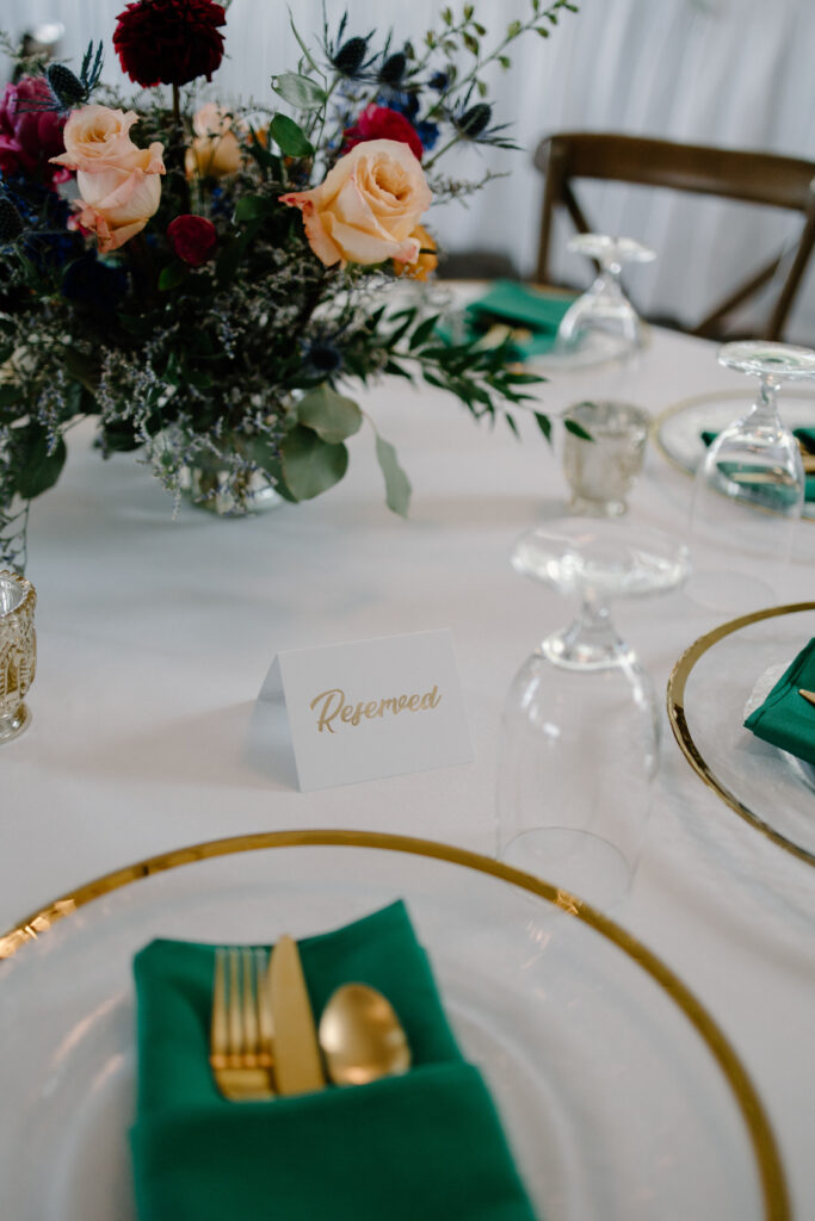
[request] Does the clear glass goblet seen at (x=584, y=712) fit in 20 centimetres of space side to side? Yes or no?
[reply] yes
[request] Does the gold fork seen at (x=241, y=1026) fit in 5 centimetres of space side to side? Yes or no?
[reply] yes
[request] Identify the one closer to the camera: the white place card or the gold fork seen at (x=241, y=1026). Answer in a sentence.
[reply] The gold fork is closer to the camera.
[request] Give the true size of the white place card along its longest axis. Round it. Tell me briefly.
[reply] Approximately 11 centimetres.
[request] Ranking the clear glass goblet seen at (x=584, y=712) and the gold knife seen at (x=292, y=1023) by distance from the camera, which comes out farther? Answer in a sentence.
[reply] That's the clear glass goblet.
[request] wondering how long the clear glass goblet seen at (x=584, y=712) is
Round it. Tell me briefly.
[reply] around 17 centimetres
